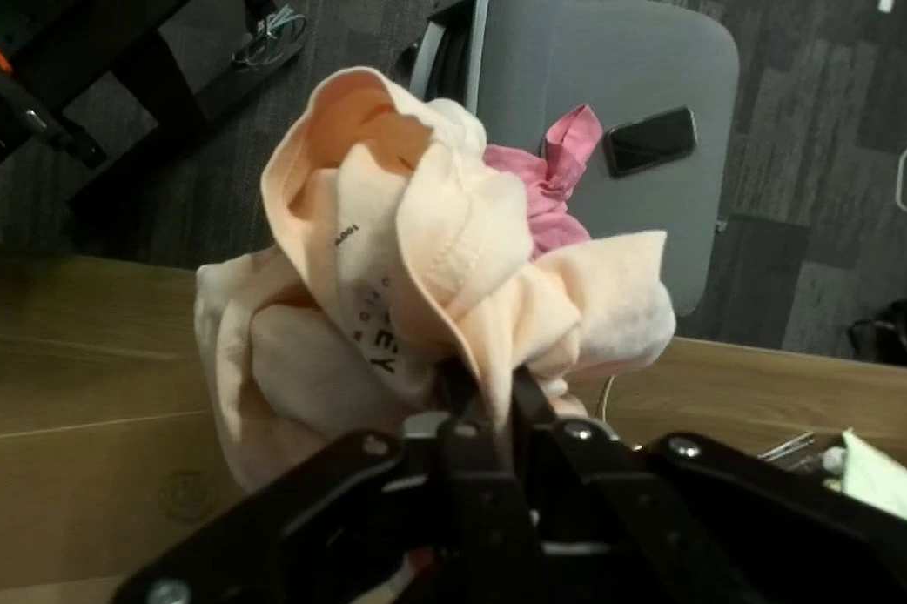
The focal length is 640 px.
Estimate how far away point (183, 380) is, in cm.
68.7
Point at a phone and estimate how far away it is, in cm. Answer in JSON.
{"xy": [651, 142], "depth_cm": 104.1}
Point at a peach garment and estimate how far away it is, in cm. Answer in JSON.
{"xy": [396, 284], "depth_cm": 16.1}
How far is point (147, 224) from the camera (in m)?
1.475
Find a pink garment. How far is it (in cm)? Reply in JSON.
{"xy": [551, 175], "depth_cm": 50.4}
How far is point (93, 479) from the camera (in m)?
0.552
